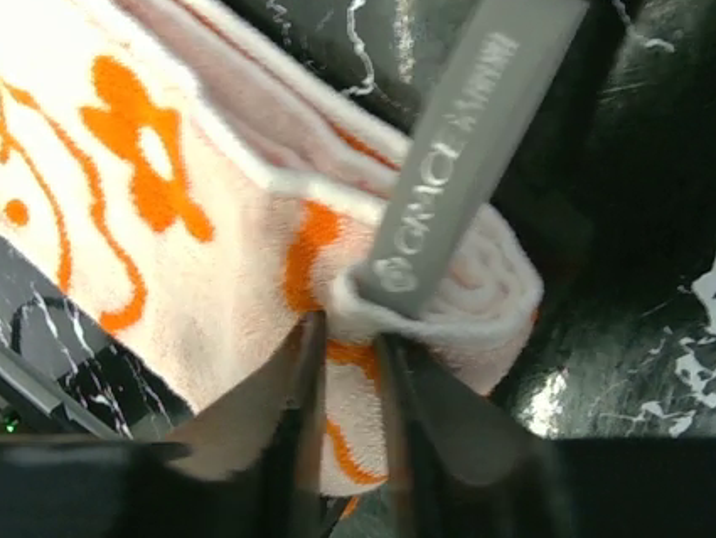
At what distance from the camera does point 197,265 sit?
0.180 meters

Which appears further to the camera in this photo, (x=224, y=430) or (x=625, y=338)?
(x=625, y=338)

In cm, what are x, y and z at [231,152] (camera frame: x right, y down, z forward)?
(-2.7, -2.5, 14.2)

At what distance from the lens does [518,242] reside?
0.124 meters

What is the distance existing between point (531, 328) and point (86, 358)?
27.3cm

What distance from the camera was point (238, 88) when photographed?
5.51 inches

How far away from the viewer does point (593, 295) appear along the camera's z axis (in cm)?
12.0

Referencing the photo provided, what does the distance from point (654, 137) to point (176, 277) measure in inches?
5.37

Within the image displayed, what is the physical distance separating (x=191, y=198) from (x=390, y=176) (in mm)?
61

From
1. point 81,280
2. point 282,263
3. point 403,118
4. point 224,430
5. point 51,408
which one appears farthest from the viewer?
point 51,408

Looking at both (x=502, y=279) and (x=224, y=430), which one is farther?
(x=502, y=279)

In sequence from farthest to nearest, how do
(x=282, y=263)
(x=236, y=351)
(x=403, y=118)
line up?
(x=236, y=351) → (x=282, y=263) → (x=403, y=118)

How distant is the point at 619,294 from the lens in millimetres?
117

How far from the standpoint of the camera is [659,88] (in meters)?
0.094

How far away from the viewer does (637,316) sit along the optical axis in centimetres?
11.6

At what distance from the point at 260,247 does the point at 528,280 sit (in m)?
0.064

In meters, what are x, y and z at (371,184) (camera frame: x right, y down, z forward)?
(0.003, -0.017, 0.130)

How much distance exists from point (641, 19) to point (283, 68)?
0.071 m

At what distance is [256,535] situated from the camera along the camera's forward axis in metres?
0.052

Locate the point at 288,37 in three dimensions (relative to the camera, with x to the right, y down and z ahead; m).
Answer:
(-0.014, -0.048, 0.135)

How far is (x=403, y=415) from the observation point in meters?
0.088

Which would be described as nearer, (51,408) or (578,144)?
(578,144)
